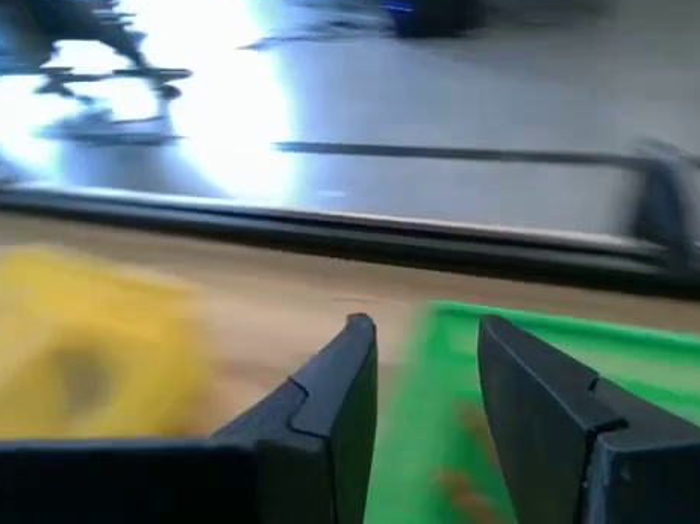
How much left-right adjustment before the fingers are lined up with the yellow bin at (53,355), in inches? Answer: left by 8.5 in
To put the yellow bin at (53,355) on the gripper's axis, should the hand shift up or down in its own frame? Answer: down
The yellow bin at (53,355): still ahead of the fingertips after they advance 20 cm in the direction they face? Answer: no
